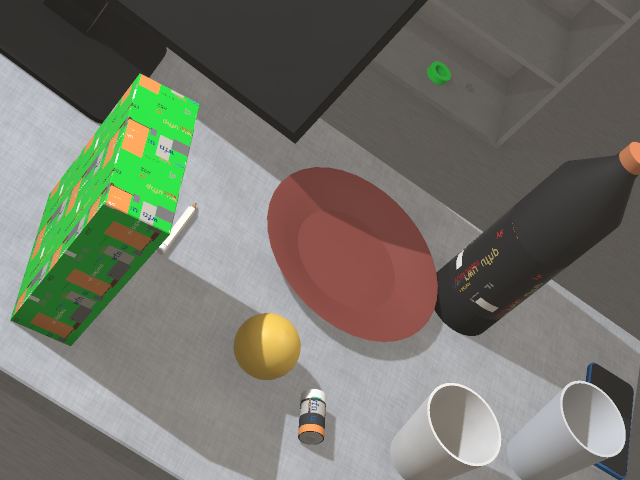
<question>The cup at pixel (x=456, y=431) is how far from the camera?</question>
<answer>152 cm.</answer>
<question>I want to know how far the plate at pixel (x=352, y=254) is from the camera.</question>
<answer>162 cm.</answer>
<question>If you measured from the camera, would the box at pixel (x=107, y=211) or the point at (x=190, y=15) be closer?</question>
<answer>The box at pixel (x=107, y=211).</answer>
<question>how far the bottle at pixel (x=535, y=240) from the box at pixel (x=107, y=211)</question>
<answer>52 cm.</answer>
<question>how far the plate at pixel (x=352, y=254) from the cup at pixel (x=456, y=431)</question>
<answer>24 cm.</answer>
